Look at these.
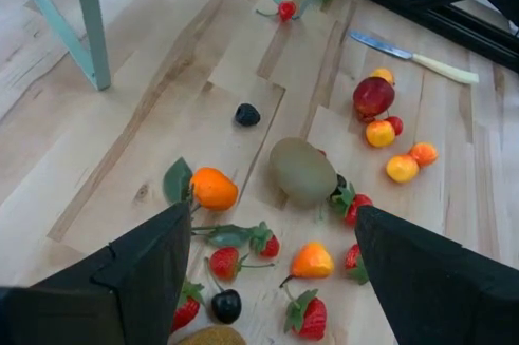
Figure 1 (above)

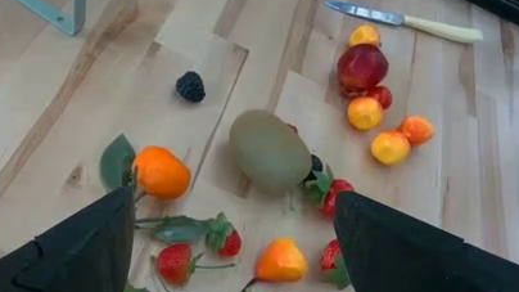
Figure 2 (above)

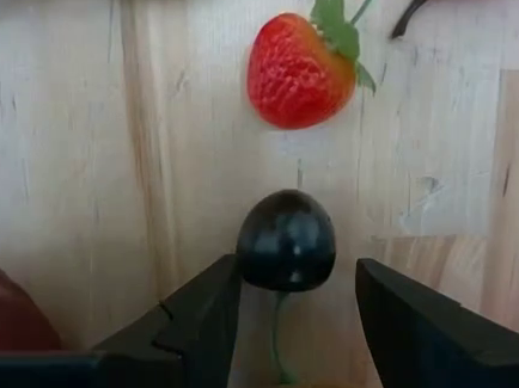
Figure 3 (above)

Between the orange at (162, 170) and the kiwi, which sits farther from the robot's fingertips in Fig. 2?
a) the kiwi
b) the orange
a
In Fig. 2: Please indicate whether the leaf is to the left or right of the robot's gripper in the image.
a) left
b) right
a
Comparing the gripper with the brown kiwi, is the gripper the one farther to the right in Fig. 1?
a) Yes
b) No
b
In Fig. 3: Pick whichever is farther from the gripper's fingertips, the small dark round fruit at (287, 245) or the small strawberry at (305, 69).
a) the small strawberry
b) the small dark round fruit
a
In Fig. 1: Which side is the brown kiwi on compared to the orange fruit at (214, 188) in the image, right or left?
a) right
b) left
a
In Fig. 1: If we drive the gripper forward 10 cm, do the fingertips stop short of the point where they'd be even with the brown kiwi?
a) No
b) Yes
b
